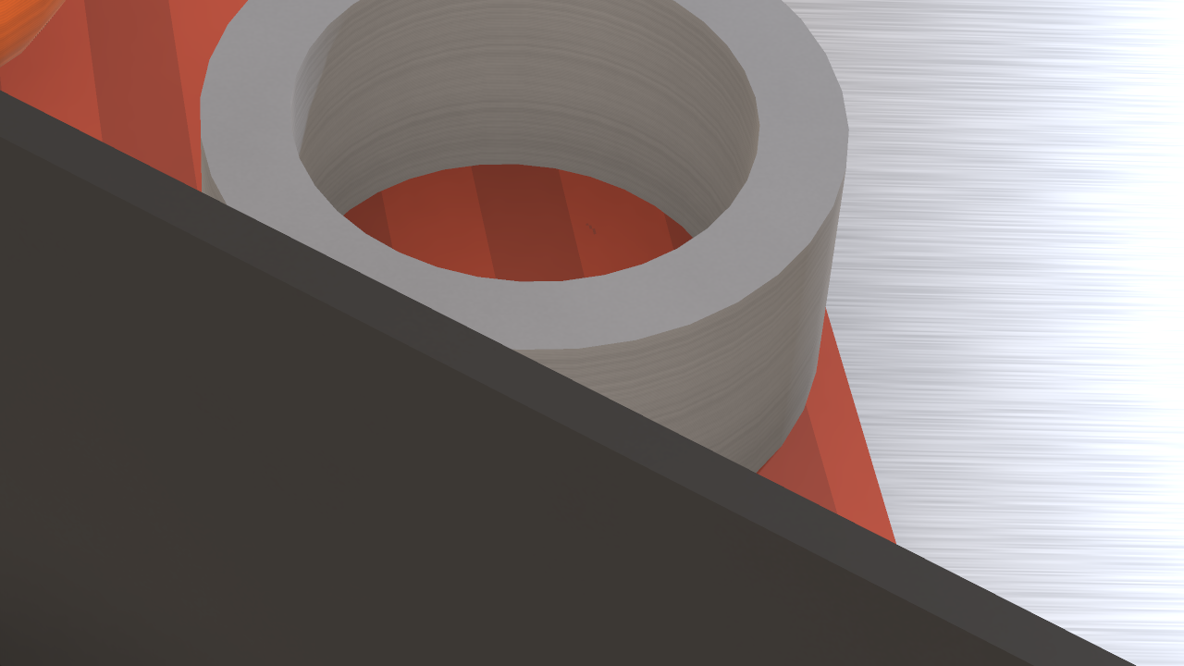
Now determine: the spot at (549, 295) or the spot at (564, 451), which is farther from the camera?
Answer:
The spot at (549, 295)
From the camera's point of view, is the spot at (59, 613) more than 80 cm away?
Answer:
No
Which is at a greater distance from the camera, the spot at (176, 422) or the spot at (576, 120)?
Answer:
The spot at (576, 120)
Is the camera more than 90 cm away from the spot at (277, 604)?
Answer:
No
is the spot at (622, 511) closer than 20 cm to the camera
Answer:
No
